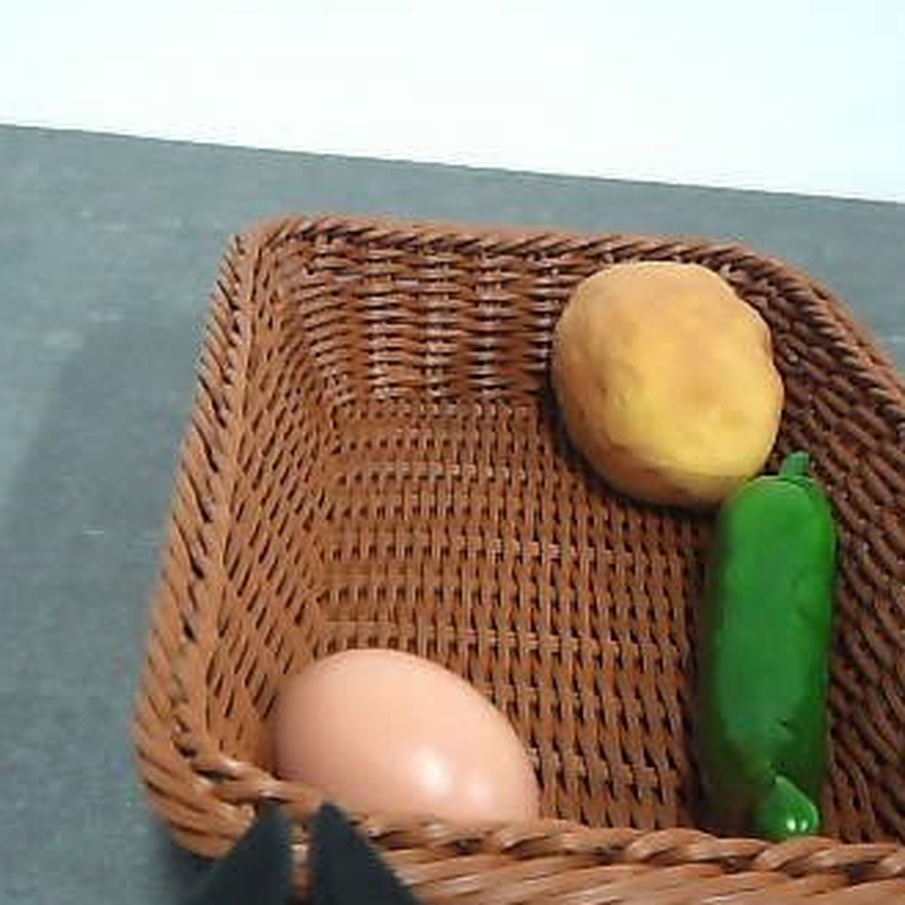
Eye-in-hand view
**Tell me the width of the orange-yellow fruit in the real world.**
About 68 mm

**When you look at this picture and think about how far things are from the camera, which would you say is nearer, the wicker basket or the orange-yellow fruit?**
The wicker basket

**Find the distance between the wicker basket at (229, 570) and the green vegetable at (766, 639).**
About 127 mm

